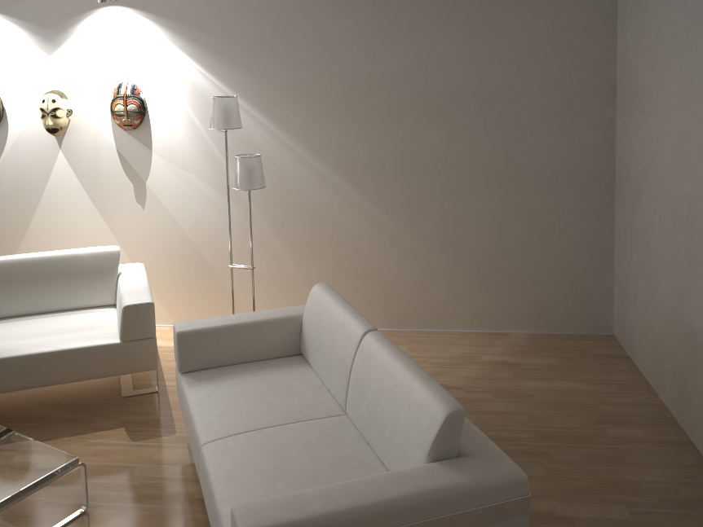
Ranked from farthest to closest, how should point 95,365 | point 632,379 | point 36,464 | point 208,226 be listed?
point 208,226 > point 632,379 > point 95,365 > point 36,464

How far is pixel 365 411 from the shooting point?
287 centimetres

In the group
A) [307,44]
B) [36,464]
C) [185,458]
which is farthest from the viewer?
[307,44]

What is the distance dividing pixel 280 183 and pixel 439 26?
4.95ft

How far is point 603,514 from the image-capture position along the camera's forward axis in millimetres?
3130

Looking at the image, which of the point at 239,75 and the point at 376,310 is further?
the point at 376,310

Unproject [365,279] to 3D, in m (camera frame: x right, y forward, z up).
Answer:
(0.10, 5.02, -0.11)

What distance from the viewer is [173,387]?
4297 mm

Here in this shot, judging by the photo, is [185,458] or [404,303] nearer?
[185,458]

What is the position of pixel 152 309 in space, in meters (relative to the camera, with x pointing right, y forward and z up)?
(-1.09, 3.96, -0.25)

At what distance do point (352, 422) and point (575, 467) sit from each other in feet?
3.66

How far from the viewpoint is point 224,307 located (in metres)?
5.17

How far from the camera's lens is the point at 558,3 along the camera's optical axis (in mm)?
4412

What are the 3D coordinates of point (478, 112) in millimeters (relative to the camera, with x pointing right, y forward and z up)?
(839, 4647, 988)

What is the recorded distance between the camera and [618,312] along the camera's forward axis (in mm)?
4819

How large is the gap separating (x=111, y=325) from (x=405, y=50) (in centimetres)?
250

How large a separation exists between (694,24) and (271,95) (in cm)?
262

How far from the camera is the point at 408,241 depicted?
492cm

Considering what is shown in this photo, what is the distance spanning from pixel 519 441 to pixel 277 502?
5.91ft

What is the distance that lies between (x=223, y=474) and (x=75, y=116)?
3189mm

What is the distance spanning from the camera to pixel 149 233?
508 cm

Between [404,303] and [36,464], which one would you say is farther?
[404,303]

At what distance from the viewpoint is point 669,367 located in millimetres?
3902
